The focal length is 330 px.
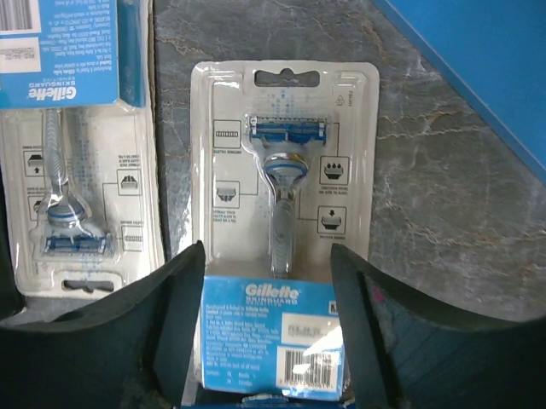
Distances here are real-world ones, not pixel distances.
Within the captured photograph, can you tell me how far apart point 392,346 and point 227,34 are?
0.578 feet

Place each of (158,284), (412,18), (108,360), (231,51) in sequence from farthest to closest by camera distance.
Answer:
(231,51)
(412,18)
(158,284)
(108,360)

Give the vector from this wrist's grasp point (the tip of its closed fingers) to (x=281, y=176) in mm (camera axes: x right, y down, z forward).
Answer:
(7, -36, 33)

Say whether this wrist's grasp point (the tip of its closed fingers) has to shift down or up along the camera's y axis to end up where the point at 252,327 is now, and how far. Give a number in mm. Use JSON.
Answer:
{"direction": "down", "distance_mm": 47}

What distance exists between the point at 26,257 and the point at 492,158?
0.29 metres

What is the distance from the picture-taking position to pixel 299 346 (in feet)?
0.60

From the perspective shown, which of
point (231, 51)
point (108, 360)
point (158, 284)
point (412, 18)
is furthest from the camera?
point (231, 51)

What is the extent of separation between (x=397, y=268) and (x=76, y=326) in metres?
0.17

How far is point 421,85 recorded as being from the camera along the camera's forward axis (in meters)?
0.18

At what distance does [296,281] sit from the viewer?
0.582 feet

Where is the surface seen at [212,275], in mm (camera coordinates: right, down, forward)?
(-32, 39, 183)

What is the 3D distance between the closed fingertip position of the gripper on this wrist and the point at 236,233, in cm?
5.5

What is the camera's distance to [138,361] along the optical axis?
2.87 inches

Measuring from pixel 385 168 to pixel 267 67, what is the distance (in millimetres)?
86

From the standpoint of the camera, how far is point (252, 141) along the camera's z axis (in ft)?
0.61

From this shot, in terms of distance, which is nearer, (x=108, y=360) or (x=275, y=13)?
(x=108, y=360)

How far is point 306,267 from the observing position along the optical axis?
0.20m

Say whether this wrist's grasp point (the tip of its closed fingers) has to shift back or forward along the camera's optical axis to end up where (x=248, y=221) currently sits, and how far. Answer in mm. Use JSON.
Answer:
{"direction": "forward", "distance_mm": 49}

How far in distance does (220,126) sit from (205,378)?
0.15 metres

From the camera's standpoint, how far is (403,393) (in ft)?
0.23

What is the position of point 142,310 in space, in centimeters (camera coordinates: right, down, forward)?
(-3.0, 2.5, 7.8)

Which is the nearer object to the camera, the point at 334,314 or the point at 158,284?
the point at 158,284

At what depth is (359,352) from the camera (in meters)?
0.10

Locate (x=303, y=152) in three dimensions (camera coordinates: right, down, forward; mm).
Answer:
(18, -29, 188)

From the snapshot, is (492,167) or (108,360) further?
(492,167)

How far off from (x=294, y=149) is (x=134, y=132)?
95 mm

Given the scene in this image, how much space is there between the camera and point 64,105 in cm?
18.0
